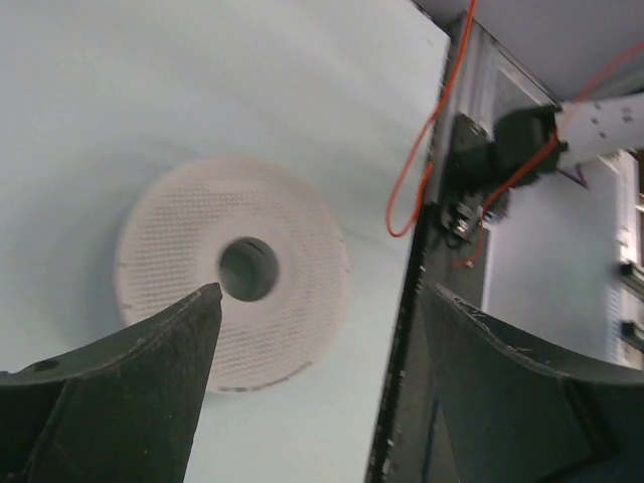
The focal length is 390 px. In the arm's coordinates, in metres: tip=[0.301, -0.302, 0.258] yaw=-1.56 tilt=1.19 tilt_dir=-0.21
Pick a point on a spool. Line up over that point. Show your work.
Spool: at (233, 221)
Where the gripper would land: (192, 323)
Error right in the image: about 0.015 m
Error up in the image: about 0.081 m
Image right, in the arm's axes = (cos(yaw), sin(yaw)) = (cos(-1.56), sin(-1.56)) = (0.011, -1.000)
Image up, in the arm's axes = (-sin(yaw), cos(yaw)) = (1.000, 0.011)
Move = error right * image right + error up * image up = 0.015 * (0.011, -1.000) + 0.081 * (1.000, 0.011) = (0.081, -0.014) m
New position = tip + move = (0.301, -0.302) + (0.081, -0.014) = (0.382, -0.316) m
Distance to move = sqrt(0.081^2 + (-0.014)^2) = 0.082 m
Lined up already (within 0.02 m)? 0.082 >= 0.02, so no
